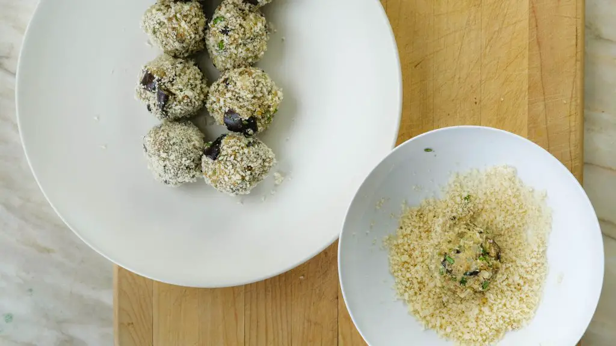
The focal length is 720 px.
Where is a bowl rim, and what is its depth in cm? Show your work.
Position in the image: (502, 132)
Edges: (347, 214), (596, 215)
Size in the image = sqrt((596 - 347)^2 + (215 - 214)^2) = 249 px
True size: about 16.8 cm
Distance from the camera = focal length * true size / size in the image = 720 * 16.8 / 249 = 48.6 cm
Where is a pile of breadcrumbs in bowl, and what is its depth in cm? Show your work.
Position in the image: (515, 256)
Edges: (436, 331), (515, 170)
Size in the image = sqrt((515 - 436)^2 + (331 - 170)^2) = 179 px
True size: about 12.9 cm
Distance from the camera = focal length * true size / size in the image = 720 * 12.9 / 179 = 51.9 cm
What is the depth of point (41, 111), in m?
0.526
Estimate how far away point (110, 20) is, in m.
0.529
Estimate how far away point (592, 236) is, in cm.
48.8
